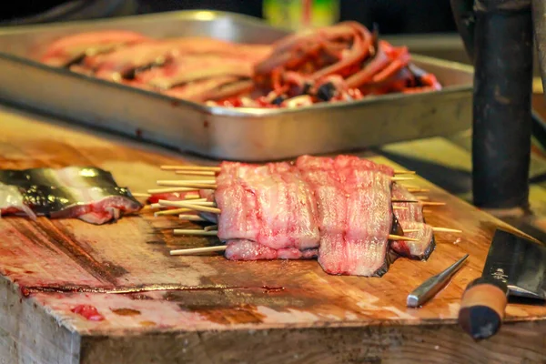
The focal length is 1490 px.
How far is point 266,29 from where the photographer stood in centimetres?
905

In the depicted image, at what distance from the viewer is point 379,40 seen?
25.4 feet

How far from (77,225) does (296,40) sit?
9.54ft

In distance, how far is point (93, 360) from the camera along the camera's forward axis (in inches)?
142

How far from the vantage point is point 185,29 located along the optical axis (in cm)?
937

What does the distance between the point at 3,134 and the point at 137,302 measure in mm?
3096

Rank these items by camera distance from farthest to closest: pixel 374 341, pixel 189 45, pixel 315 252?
pixel 189 45 > pixel 315 252 > pixel 374 341

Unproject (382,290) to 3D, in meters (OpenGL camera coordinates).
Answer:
(0.31, -0.31, -4.24)

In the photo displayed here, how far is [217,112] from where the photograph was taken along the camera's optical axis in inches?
242

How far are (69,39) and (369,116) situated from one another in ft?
7.90

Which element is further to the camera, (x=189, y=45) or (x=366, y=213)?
(x=189, y=45)

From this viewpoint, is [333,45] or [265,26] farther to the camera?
[265,26]

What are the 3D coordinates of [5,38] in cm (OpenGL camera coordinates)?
(-150, 80, -834)

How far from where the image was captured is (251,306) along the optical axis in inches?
156

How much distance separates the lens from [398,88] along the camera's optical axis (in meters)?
7.36

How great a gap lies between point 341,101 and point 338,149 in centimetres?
24

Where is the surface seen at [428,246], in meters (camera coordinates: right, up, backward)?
(0.49, -0.20, -4.73)

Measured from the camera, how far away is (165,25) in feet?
30.5

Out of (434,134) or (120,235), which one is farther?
(434,134)

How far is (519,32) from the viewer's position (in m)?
5.49

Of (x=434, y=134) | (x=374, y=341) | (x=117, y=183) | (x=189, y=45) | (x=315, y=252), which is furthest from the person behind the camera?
(x=189, y=45)

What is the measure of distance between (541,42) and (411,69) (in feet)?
9.28

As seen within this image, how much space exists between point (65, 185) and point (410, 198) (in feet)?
3.99
